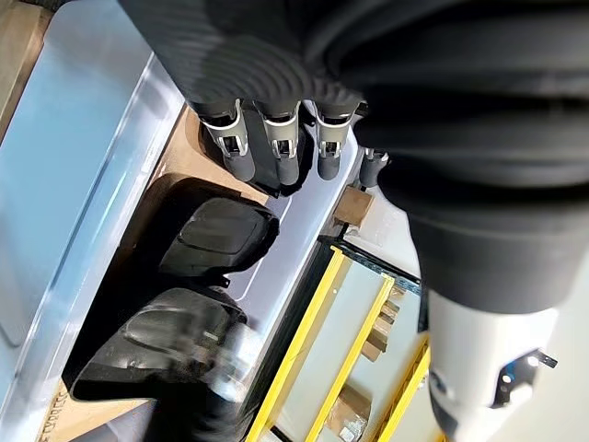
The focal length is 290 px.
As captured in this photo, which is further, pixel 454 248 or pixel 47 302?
pixel 47 302

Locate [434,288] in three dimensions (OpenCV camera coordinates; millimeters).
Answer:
(31, 12, 68)

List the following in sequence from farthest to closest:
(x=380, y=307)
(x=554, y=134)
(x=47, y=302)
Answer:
(x=380, y=307) > (x=47, y=302) > (x=554, y=134)

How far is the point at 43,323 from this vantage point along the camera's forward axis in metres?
0.187

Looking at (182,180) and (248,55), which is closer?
(248,55)

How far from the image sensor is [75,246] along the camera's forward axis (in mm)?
182

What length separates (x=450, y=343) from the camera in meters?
0.070

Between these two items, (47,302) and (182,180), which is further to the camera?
(182,180)

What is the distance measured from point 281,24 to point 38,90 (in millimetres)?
356

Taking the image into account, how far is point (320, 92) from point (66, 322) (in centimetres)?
21.2

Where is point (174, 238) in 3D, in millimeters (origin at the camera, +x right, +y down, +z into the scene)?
(-120, 1, 274)

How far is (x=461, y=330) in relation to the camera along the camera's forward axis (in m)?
0.066

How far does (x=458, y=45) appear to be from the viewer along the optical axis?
42 mm

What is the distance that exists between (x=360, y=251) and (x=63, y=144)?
1.147 m

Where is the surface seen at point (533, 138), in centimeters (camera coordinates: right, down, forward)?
(3.5, -1.5, 4.3)

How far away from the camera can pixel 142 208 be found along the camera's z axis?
27.4 centimetres

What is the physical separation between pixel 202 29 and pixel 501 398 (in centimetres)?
11.2

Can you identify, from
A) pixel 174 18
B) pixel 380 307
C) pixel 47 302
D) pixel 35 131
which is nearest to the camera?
pixel 174 18

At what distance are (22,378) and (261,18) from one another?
0.854 feet

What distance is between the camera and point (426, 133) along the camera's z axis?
0.051m

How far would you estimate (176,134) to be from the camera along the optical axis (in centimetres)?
26.8

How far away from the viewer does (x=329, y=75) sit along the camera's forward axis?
0.070m

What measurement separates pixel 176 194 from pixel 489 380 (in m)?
0.289
